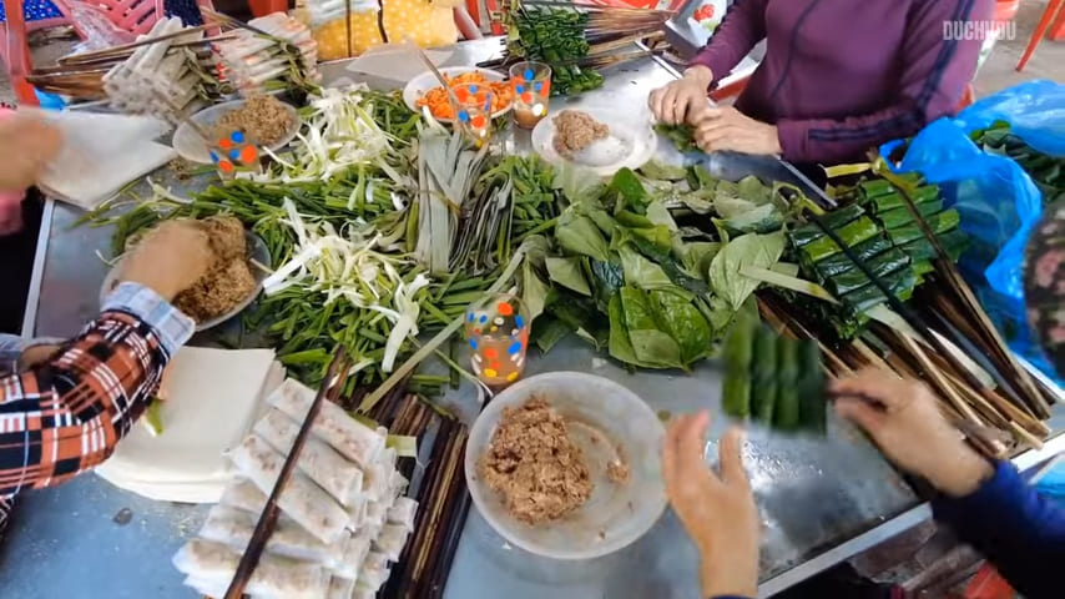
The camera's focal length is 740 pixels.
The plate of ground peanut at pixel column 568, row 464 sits 794 mm from the camera.
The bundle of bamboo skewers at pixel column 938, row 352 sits 907 mm from the camera.
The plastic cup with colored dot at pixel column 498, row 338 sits 855 mm from the camera.
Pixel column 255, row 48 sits 1296 mm from the camera.
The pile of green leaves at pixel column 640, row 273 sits 905 mm from the camera.
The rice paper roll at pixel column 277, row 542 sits 642 mm from the camera.
